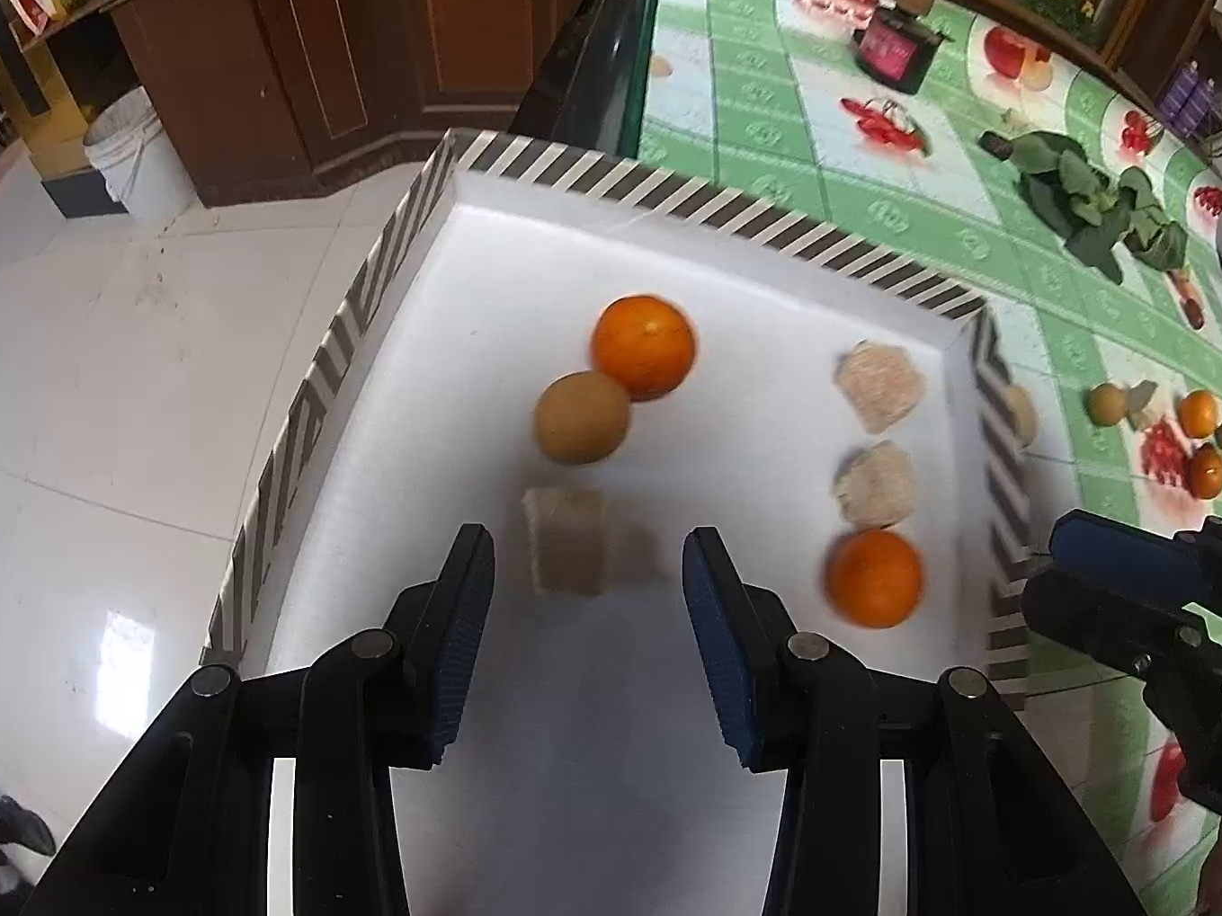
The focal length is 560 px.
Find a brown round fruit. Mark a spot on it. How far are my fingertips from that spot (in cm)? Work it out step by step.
Where the fingertips would meet: pixel (585, 556), depth: about 13.1 cm
Brown round fruit: pixel (580, 416), depth: about 15.2 cm
Ahead = object depth - fingertip depth = 15.2 - 13.1 = 2.1 cm
Right of the fingertips: about -0.1 cm
Down from the fingertips: about -3.3 cm
Total distance = sqrt(ahead^2 + right^2 + down^2) = sqrt(2.1^2 + (-0.1)^2 + (-3.3)^2) = 3.9 cm
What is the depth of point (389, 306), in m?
0.171
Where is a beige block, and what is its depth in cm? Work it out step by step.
Location: (566, 553)
Edge pixels: (563, 486), (567, 593)
Size in the image = sqrt((567 - 563)^2 + (593 - 486)^2) = 107 px
Physical size: about 2.7 cm
Depth = focal length * physical size / size in the image = 560 * 2.7 / 107 = 14.1 cm
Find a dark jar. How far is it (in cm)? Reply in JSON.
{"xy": [894, 44], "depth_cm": 29.4}
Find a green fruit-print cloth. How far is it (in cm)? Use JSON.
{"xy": [772, 93], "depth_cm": 29.8}
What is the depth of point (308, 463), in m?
0.138
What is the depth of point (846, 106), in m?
0.301
